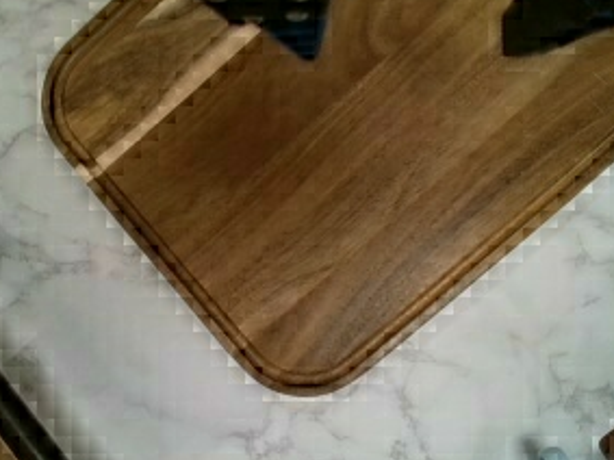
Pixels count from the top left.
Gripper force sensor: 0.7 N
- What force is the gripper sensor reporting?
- 0.7 N
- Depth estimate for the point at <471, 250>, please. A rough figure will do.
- Roughly 0.45m from the viewpoint.
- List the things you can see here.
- A wooden board, a pale marbled surface, two dark gripper parts at the top edge, a dark strip in the lower left corner, and small, partly visible objects at the lower right.
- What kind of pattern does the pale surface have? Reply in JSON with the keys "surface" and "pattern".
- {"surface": "pale countertop", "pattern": "marble-like grey veins"}
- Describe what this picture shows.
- A blurry view from a gripper camera looks down at a brown wooden board with rounded corners, lying at an angle on a white and grey marbled surface.
